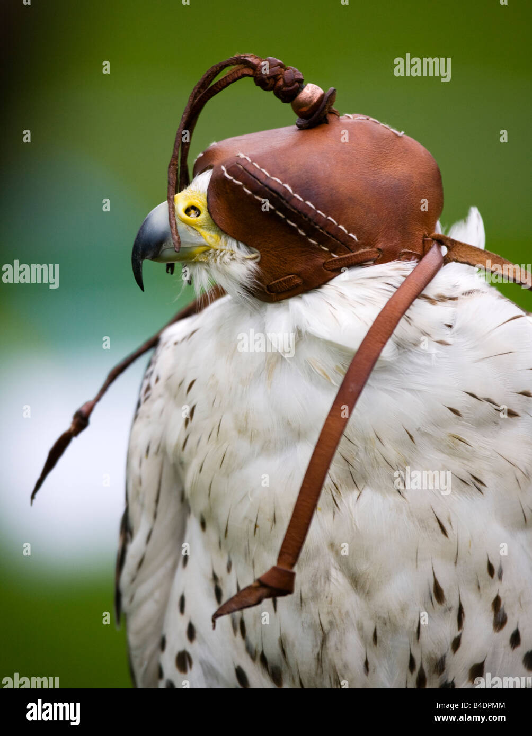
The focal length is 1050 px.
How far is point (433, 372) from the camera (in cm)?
28.1
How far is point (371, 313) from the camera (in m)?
0.274
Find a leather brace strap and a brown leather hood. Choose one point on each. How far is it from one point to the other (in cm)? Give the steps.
Leather brace strap: at (333, 437), depth ≈ 25.9 cm
Brown leather hood: at (322, 198), depth ≈ 26.9 cm
Gap in the image plane ≈ 6.1 cm
Depth gap = 26.9 − 25.9 = 1.0 cm
Straight-line distance = √(gap in the image plane² + depth gap²) = √(6.1² + 1.0²) = 6.2 cm
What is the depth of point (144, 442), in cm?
34.9
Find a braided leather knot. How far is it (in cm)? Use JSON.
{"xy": [278, 79], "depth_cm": 27.5}
